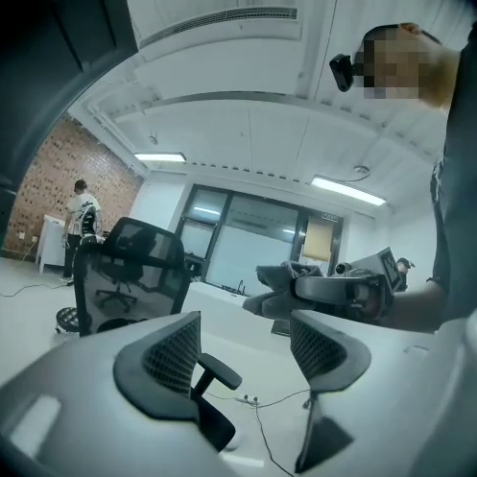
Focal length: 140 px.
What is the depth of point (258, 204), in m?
3.214
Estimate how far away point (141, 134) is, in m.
2.128
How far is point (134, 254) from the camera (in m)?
0.527
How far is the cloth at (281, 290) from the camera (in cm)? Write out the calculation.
Real span: about 6.8 cm
Edge pixels: (276, 318), (288, 261)
Span in pixels = sqrt((288 - 276)^2 + (318 - 261)^2) = 58 px
Depth = focal length * real span / span in pixels = 140 * 6.8 / 58 = 16.4 cm
